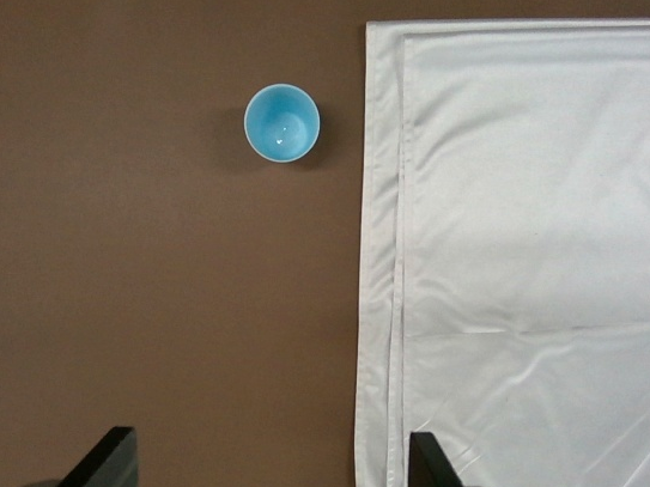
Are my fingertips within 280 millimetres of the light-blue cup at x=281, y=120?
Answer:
no
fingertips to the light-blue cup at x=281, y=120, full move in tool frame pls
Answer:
left: 15 millimetres, up: 211 millimetres, forward: 389 millimetres
